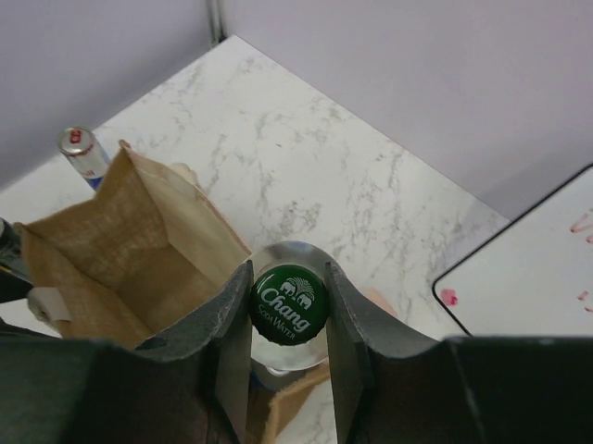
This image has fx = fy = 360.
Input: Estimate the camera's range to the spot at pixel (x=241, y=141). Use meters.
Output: Roughly 0.717 m.
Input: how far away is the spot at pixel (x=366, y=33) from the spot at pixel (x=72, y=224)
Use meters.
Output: Roughly 0.536 m.
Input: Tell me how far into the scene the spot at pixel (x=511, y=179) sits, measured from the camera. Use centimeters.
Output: Roughly 62.3 cm.
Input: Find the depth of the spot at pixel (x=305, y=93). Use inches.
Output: Roughly 30.8 in.
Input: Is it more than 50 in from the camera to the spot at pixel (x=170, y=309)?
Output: No.
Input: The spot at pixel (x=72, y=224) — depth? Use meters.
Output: Roughly 0.366 m.
